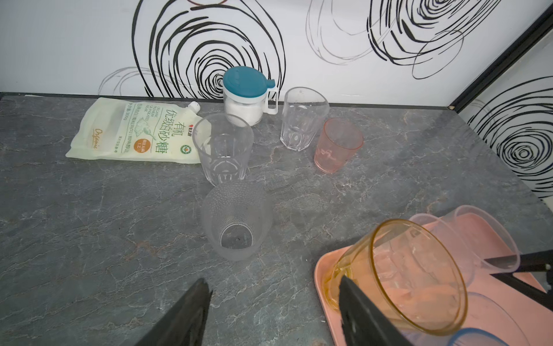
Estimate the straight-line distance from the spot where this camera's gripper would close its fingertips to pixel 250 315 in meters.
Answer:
0.188

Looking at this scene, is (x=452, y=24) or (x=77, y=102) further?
(x=452, y=24)

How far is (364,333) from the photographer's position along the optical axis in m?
0.068

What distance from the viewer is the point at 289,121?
36.1 centimetres

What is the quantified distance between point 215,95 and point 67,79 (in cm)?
28.3

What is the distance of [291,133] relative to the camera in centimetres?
37.6

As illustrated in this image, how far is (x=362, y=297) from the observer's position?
0.077 metres

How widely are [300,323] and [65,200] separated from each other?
36.2 cm

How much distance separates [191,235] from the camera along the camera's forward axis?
0.280 metres

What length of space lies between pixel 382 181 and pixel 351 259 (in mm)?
266

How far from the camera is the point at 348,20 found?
409 mm

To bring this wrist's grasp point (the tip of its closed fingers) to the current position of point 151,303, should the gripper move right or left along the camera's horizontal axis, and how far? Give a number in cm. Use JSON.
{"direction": "left", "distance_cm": 14.7}

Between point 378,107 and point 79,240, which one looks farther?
point 378,107

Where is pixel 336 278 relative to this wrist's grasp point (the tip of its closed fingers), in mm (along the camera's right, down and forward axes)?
(76, 64, 139)

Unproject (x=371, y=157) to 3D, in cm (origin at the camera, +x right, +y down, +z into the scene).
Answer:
(21.9, -3.8, 43.5)

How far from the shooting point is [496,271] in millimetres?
272

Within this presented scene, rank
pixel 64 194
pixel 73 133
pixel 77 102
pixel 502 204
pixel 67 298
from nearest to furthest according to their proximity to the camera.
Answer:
pixel 67 298 → pixel 64 194 → pixel 73 133 → pixel 77 102 → pixel 502 204

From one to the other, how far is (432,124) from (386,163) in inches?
10.09

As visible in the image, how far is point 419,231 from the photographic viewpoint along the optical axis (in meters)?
0.183

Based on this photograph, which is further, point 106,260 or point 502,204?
point 502,204

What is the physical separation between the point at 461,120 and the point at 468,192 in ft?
0.963

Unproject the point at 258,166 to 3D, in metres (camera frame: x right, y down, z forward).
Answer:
(-0.032, -0.017, 0.367)

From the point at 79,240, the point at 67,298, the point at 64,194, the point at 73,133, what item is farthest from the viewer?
the point at 73,133

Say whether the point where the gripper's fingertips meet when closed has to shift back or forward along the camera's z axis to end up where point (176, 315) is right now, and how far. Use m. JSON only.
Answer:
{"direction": "back", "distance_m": 0.026}

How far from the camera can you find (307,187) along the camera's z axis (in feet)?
1.183

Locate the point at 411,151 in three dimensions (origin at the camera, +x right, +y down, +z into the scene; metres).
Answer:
(0.334, -0.057, 0.473)

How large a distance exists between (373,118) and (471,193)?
0.869ft
